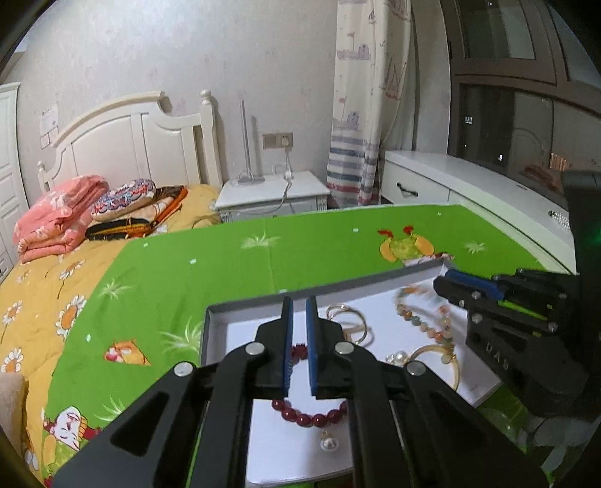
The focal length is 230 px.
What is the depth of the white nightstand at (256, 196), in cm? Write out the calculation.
Real size ≈ 51.8 cm
Edge pixels: (216, 202), (327, 188)
Size in the image = sqrt((327 - 216)^2 + (202 - 188)^2) = 112 px
Depth = focal length * real size / size in the image = 230 * 51.8 / 112 = 106.4 cm
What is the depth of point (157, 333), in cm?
21.4
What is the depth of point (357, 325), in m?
0.220
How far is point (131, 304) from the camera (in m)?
0.250
